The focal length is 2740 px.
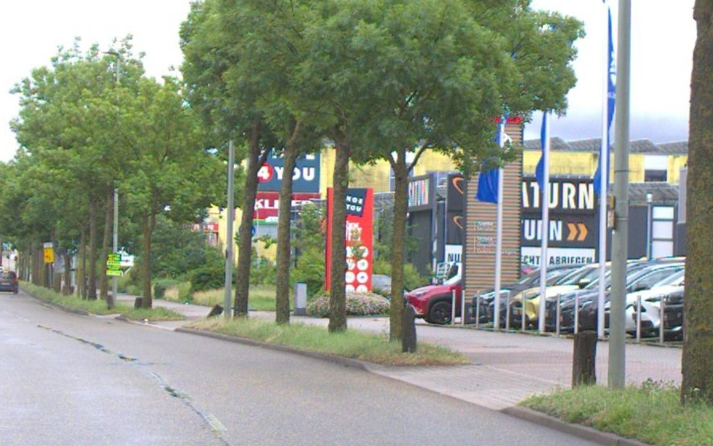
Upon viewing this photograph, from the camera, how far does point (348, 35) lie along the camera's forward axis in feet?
138

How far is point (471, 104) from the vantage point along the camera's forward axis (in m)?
41.6

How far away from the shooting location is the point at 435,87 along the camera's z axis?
137ft

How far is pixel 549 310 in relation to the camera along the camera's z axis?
208 ft

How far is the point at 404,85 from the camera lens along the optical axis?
1635 inches

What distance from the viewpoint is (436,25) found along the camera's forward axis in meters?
41.7

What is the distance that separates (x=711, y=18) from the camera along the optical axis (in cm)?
2489

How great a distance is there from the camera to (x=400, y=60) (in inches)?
1629

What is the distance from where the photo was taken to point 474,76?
41790 mm
